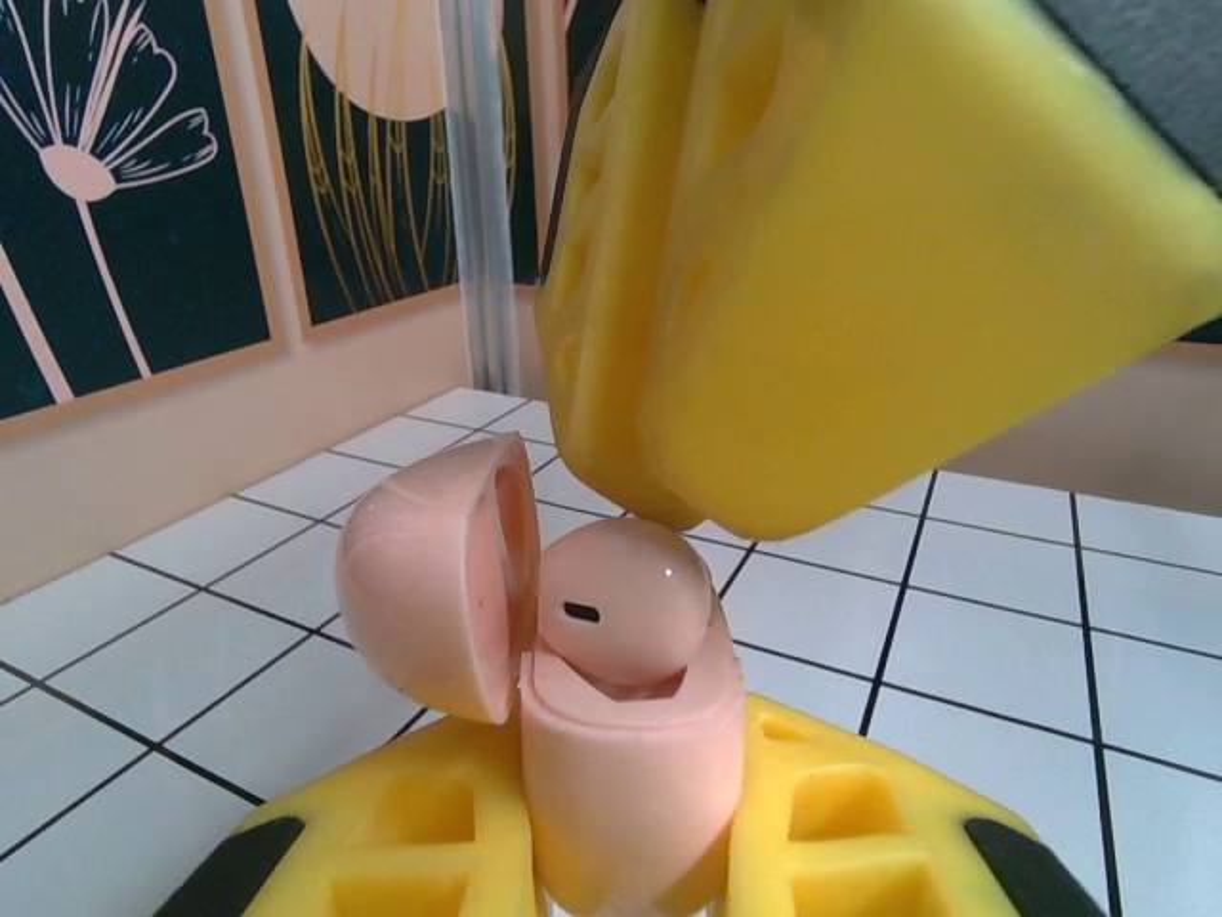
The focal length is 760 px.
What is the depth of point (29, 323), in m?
0.458
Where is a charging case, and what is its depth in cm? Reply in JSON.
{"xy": [632, 765], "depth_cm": 5.9}
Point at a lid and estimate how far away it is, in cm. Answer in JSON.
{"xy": [428, 593], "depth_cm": 6.3}
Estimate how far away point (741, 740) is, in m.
0.064
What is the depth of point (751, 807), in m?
0.066
